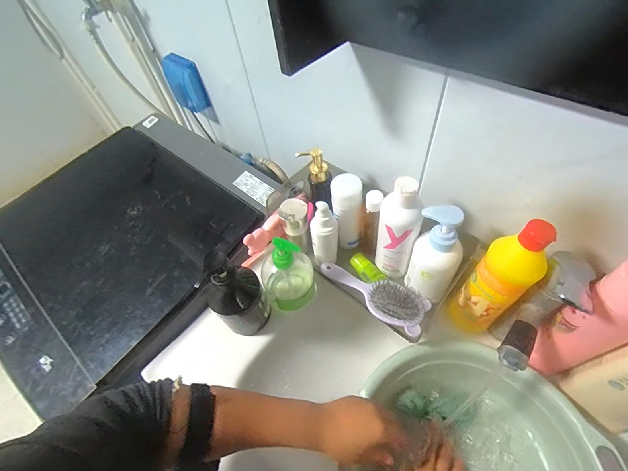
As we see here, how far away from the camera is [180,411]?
1.003 feet

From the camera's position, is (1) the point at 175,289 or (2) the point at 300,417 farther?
(1) the point at 175,289

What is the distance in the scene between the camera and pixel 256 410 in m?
0.340

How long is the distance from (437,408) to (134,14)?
1.053m

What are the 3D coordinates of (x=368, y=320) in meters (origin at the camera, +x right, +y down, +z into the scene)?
(0.106, 0.162, 0.576)

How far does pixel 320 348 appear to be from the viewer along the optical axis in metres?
0.558

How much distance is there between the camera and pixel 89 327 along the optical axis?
0.506 meters

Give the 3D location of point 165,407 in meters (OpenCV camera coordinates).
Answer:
(-0.141, 0.164, 0.300)

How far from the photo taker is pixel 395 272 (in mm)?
510

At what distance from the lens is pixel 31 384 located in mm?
468

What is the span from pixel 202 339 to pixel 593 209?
571 mm

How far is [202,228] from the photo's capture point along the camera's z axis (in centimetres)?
57.0

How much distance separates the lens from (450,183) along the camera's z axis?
17.08 inches

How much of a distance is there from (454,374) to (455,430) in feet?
0.261

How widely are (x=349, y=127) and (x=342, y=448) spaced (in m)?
0.594

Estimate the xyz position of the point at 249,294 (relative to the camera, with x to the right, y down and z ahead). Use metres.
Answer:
(-0.091, 0.084, 0.438)

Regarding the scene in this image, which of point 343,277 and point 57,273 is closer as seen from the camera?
point 343,277

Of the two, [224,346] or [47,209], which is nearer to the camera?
[224,346]

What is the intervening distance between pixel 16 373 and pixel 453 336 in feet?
2.243

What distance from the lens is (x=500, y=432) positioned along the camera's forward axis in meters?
0.454

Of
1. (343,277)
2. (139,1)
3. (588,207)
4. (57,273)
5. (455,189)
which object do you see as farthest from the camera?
(139,1)

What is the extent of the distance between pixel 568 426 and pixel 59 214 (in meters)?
1.079

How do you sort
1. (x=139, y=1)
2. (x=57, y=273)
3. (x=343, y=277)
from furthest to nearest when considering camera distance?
(x=139, y=1) → (x=57, y=273) → (x=343, y=277)
